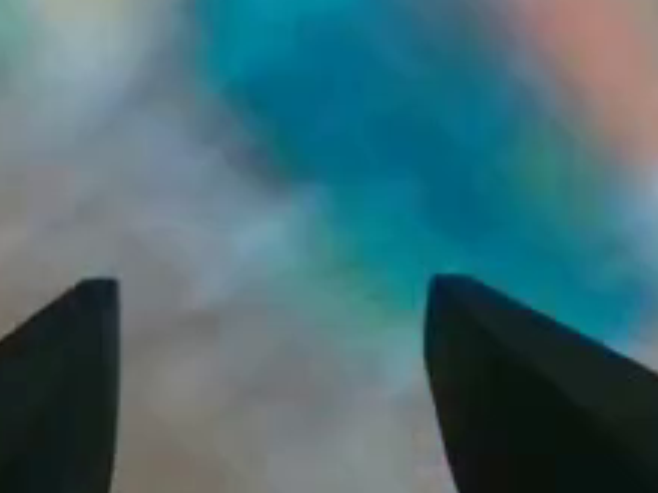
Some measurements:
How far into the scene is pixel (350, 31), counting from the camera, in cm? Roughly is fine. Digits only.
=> 14
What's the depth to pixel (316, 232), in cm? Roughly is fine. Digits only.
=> 14
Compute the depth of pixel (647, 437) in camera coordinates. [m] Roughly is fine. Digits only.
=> 0.07
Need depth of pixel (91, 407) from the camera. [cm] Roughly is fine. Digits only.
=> 9
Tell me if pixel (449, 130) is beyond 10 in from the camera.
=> No
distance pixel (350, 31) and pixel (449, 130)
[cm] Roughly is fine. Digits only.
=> 2
